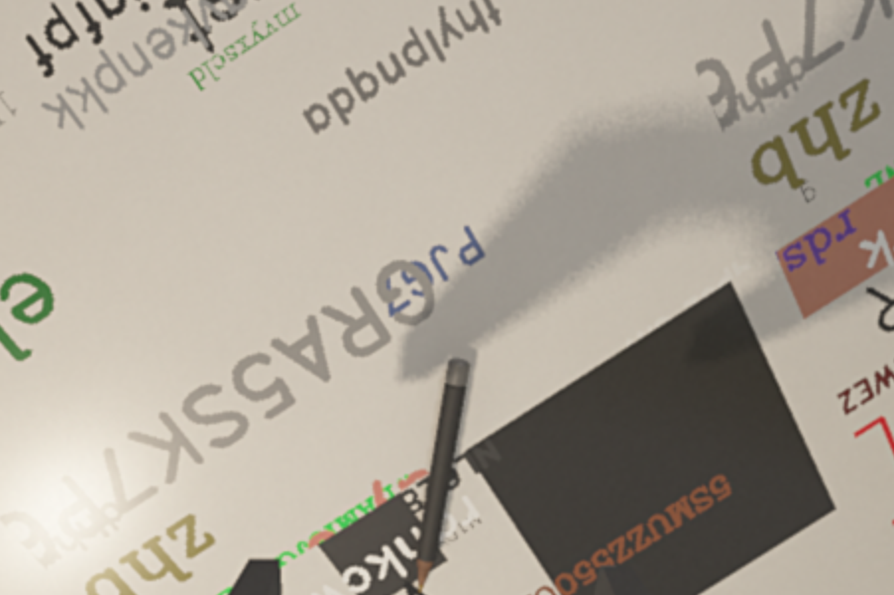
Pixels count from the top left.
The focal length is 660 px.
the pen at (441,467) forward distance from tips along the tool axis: 6.5 cm
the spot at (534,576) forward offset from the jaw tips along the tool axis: 6.9 cm
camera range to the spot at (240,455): 22.4 cm
